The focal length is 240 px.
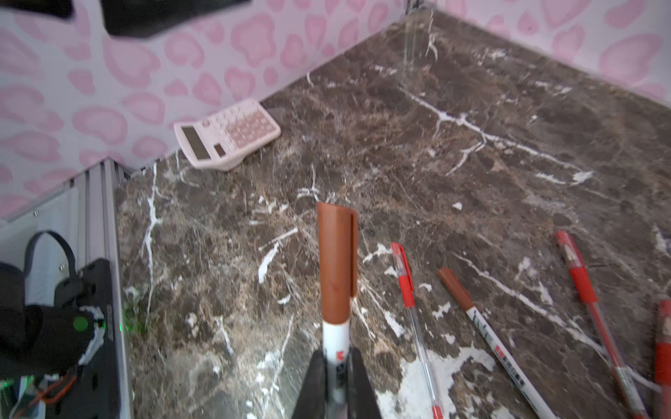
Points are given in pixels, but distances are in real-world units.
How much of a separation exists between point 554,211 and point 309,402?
0.326m

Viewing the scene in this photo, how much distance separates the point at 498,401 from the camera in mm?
199

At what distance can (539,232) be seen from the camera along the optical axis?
25.4cm

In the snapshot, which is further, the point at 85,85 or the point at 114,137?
the point at 114,137

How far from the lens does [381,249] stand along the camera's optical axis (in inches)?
10.89

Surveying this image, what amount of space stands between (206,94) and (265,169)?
0.241 meters

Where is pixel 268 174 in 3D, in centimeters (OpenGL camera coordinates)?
(-9.9, 5.1, -36.3)

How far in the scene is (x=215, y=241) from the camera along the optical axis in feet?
1.064

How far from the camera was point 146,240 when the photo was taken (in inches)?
13.67

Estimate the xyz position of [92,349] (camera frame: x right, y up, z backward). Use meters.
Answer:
(-0.274, -0.149, -0.267)

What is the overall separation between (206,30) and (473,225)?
0.511 meters

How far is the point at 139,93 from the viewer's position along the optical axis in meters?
0.417

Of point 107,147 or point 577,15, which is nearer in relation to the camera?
point 577,15

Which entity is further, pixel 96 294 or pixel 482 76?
pixel 482 76

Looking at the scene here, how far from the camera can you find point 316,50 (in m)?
0.529

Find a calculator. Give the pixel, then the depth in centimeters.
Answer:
(226,134), 38.9 centimeters

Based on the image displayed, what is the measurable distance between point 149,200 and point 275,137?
227 mm

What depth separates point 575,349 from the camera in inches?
8.06
